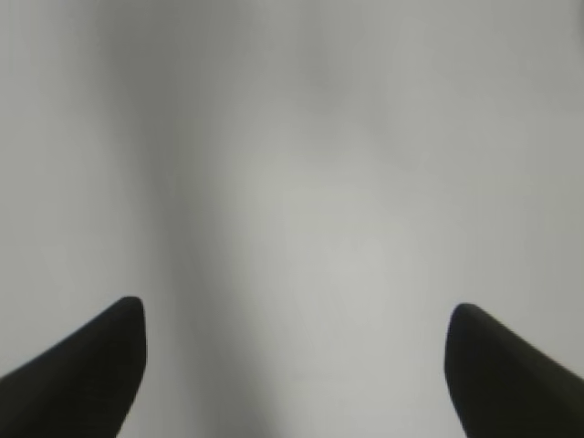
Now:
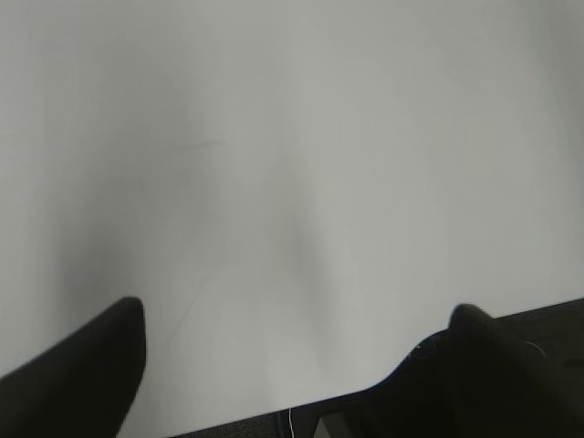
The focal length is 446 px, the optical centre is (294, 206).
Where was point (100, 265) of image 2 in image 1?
out of view
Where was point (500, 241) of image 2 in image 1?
out of view
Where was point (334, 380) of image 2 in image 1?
out of view
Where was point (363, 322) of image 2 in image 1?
out of view
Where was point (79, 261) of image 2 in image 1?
out of view
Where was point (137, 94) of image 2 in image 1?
[219, 330]
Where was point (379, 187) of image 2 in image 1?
out of view
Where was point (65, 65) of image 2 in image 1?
[146, 291]
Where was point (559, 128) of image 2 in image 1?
out of view
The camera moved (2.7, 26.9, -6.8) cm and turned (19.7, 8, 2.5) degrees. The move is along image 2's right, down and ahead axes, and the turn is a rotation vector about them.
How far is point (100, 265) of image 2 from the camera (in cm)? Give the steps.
Match in image 1: out of view, so can't triangulate
Depth ≈ 30.1 cm
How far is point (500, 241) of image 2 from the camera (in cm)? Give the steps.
Match in image 1: out of view, so can't triangulate
Depth ≈ 29.7 cm
